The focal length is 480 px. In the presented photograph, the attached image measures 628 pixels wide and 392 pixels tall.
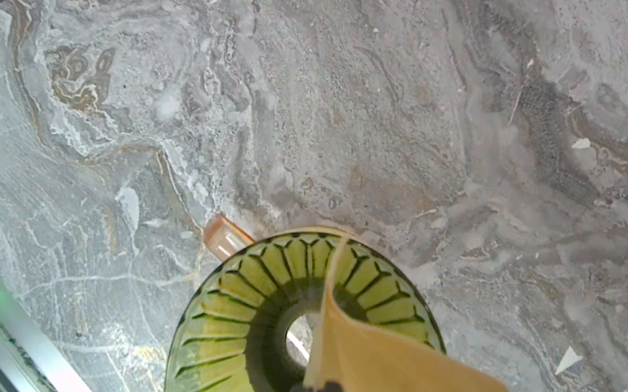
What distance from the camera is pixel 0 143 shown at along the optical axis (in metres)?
0.331

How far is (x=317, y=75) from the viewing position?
33.4cm

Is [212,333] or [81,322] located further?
[81,322]

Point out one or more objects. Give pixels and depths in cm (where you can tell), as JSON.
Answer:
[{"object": "rail", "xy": [46, 361], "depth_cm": 32.0}, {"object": "green ribbed glass dripper", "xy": [232, 385]}]

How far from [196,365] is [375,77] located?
225 millimetres

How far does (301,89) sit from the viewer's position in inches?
13.10

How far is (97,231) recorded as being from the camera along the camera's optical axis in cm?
32.5

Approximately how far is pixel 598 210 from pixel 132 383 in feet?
1.050

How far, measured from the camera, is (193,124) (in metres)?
0.331

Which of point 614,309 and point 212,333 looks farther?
point 614,309

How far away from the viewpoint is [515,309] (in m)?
0.321

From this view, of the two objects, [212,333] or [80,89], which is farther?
[80,89]

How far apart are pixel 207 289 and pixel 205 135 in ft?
0.587

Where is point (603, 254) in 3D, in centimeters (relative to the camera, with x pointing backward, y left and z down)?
(-32.3, -19.0, 3.4)

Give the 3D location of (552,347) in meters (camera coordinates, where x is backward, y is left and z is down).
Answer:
(-0.319, -0.151, 0.088)

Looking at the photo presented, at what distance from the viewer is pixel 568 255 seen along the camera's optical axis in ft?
1.061

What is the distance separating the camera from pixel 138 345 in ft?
1.049

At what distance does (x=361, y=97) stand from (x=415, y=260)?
110mm
